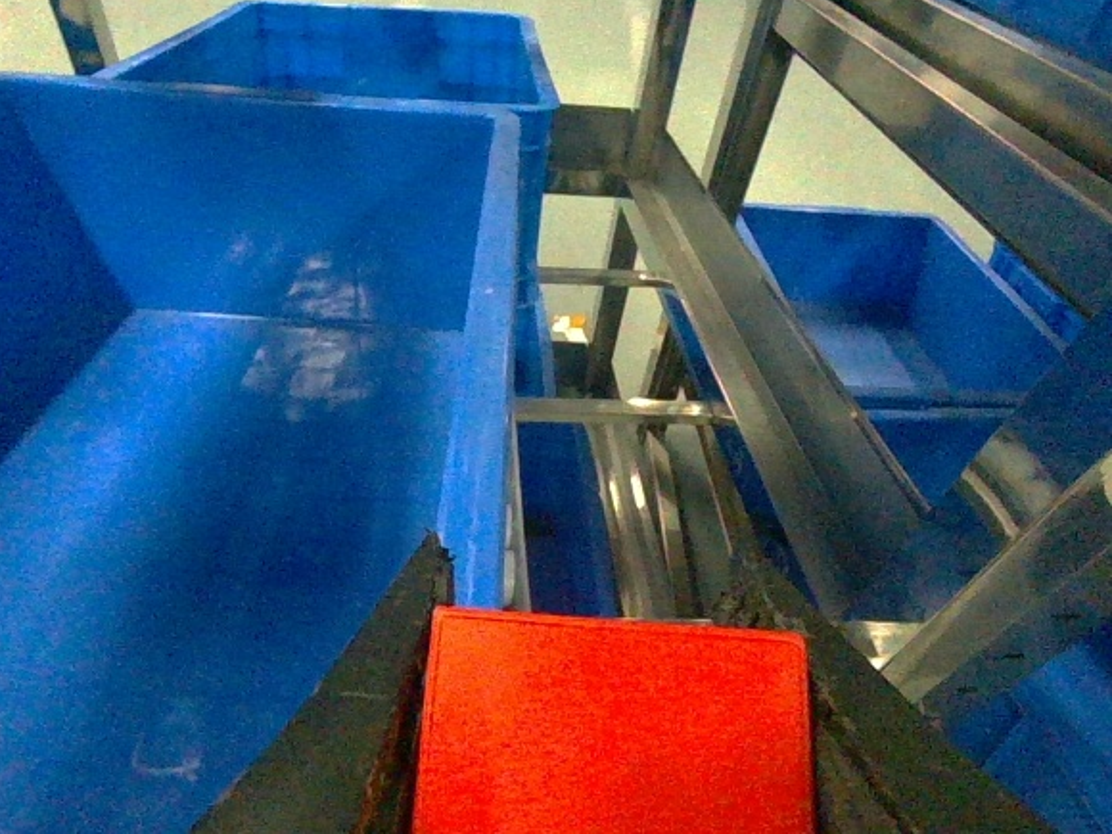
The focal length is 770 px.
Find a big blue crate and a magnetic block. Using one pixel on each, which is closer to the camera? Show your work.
Big blue crate: at (175, 491), depth ~ 44.7 cm
Magnetic block: at (614, 721), depth ~ 6.8 cm
Compare the depths: 6.8 < 44.7
Closer to the camera: magnetic block
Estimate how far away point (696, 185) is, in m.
0.82
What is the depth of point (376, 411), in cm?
51.7
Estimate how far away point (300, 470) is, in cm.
46.9
